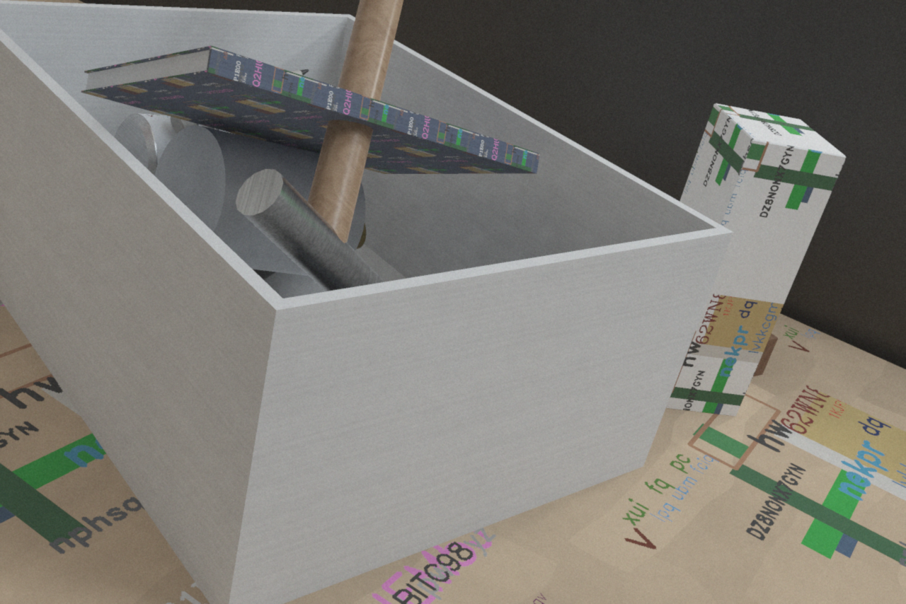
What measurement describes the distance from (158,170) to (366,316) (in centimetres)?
28.3

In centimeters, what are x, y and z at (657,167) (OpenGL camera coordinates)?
(19.3, 12.7, -96.6)

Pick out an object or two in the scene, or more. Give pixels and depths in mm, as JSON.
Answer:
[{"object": "box", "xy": [771, 237], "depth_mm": 672}, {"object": "book", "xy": [299, 112], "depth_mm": 552}]

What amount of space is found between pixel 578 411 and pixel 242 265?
234mm

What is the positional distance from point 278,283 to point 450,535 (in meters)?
0.280

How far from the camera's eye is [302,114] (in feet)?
1.820

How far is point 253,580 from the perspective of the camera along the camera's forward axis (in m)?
0.468

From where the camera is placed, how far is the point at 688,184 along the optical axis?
2.361ft

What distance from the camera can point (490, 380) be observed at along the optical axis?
19.93 inches

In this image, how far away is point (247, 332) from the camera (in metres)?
0.414

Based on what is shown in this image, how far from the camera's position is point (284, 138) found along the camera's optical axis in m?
0.655

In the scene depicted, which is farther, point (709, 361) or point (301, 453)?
point (709, 361)

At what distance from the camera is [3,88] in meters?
0.600

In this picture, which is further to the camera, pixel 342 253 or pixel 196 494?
pixel 342 253

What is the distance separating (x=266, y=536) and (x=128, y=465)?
4.62 inches

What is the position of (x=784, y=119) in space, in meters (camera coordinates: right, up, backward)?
(0.227, 0.125, -0.698)

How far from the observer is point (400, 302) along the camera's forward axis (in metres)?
0.436

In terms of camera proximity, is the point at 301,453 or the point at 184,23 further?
the point at 184,23
